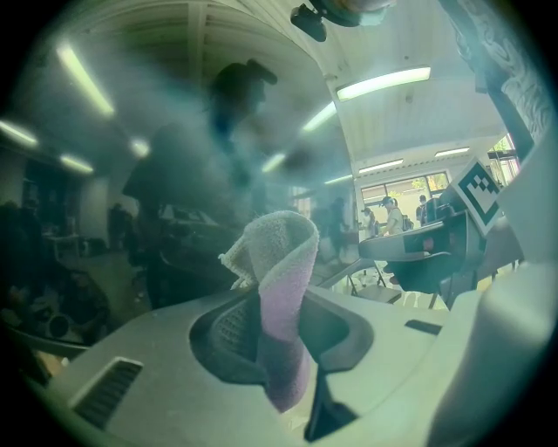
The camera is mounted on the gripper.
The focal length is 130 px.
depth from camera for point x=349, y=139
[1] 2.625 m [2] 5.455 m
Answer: 1
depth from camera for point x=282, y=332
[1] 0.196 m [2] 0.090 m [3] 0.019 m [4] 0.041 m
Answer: 2
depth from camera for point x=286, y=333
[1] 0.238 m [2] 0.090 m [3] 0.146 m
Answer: 2
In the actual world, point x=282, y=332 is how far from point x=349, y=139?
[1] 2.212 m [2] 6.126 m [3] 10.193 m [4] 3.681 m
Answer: 4
